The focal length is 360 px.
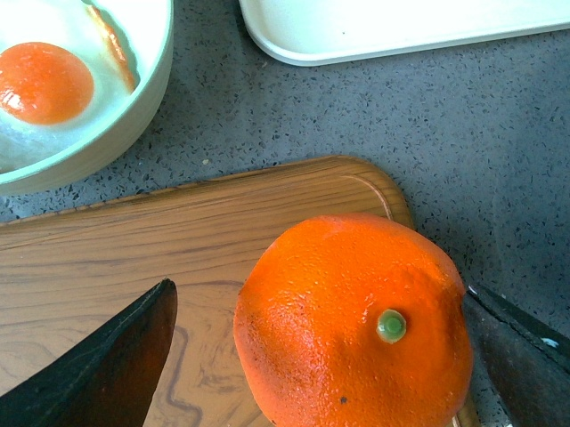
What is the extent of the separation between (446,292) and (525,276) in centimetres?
11.8

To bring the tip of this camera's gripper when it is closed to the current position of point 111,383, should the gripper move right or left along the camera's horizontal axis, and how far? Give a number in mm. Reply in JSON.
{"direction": "left", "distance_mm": 44}

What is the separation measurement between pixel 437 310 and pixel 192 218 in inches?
4.21

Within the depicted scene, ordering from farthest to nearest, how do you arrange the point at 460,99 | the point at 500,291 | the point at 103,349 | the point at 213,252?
the point at 460,99 > the point at 500,291 > the point at 213,252 > the point at 103,349

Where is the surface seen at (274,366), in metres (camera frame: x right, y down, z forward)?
(-0.003, 0.039, 0.093)

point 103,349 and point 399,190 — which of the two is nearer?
point 103,349

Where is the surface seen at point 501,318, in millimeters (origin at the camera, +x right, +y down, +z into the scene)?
(51, 24, 83)

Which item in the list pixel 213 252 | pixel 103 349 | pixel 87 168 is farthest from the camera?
pixel 213 252

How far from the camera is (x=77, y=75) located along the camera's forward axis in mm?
156

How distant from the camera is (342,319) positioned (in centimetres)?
9.1

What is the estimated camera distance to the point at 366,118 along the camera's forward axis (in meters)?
0.19

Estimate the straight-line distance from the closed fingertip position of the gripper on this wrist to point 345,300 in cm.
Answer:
1.1

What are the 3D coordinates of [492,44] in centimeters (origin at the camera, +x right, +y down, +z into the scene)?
(12.7, -10.7, 21.6)

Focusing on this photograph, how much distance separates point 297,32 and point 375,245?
0.499 feet

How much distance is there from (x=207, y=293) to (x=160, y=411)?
0.05 metres

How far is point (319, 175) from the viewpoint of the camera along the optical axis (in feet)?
0.55

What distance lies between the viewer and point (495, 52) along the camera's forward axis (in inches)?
8.46

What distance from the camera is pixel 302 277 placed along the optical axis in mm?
97

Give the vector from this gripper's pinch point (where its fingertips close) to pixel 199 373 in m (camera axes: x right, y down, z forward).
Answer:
(-0.044, 0.042, 0.043)

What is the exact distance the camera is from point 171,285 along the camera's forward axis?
9.7 cm

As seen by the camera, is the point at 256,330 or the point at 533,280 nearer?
the point at 256,330

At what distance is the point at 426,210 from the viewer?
18.5cm

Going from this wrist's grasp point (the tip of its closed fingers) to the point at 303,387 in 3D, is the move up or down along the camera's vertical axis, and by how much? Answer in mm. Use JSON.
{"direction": "down", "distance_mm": 21}

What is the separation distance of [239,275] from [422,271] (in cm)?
8.2

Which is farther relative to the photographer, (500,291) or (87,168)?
(500,291)

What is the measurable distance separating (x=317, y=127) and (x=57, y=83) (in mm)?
120

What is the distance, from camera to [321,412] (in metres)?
0.09
